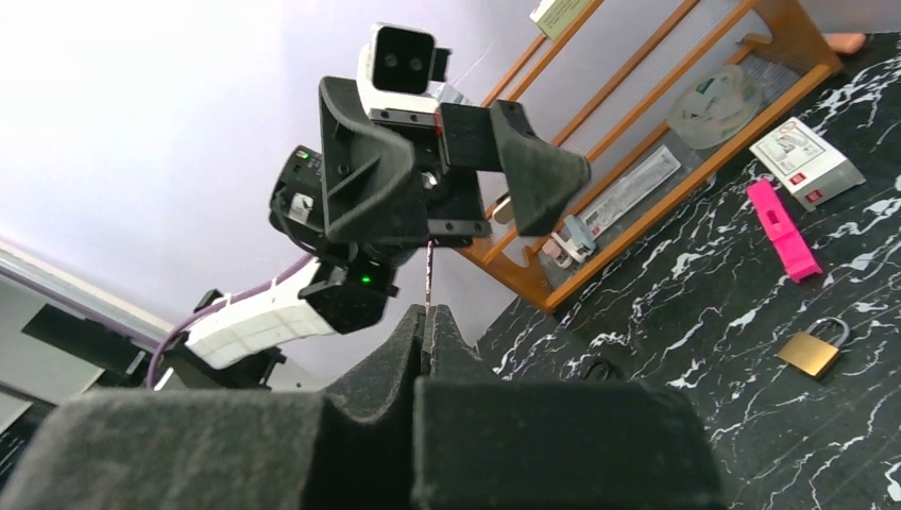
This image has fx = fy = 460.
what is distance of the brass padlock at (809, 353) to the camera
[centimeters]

39.9 centimeters

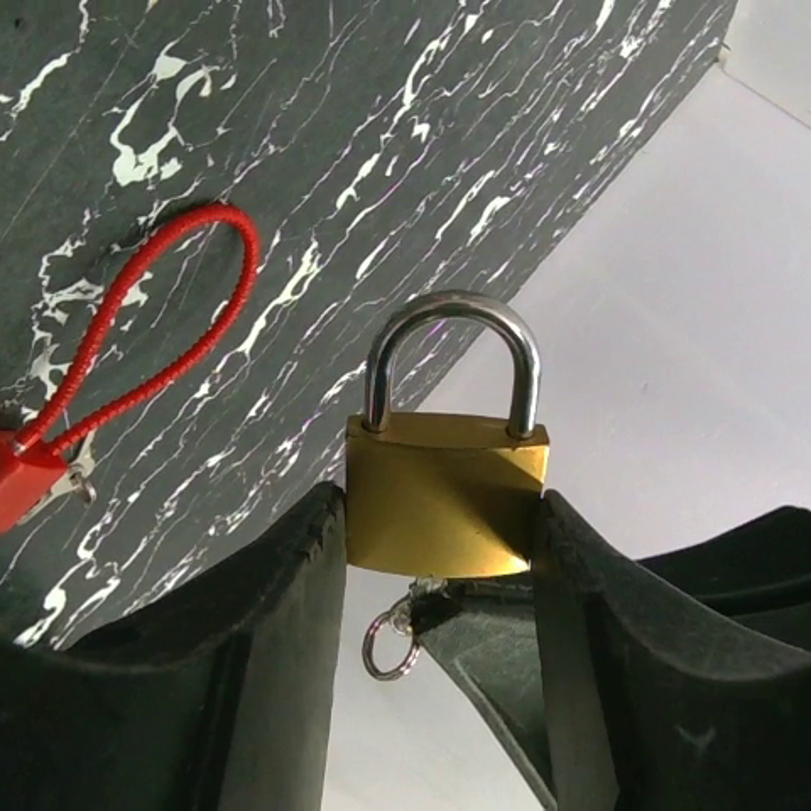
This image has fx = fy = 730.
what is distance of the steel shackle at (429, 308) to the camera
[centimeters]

12.3 centimeters

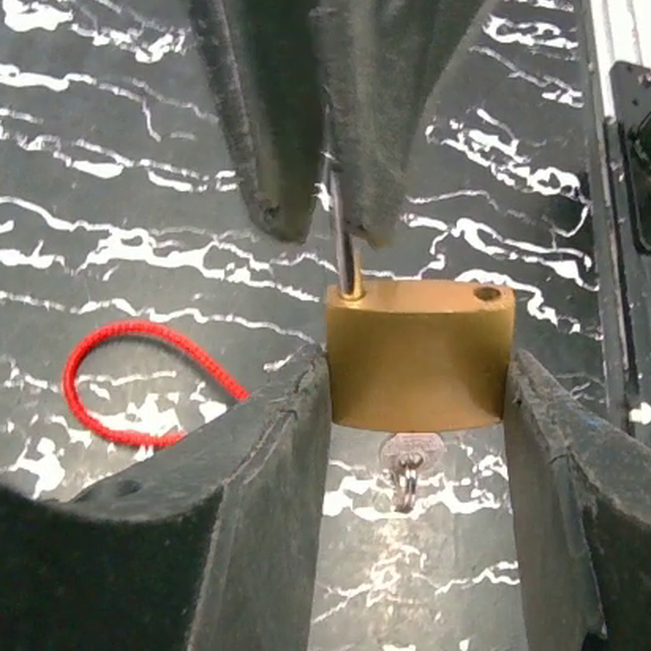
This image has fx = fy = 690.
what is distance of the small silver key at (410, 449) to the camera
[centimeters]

15.1 centimeters

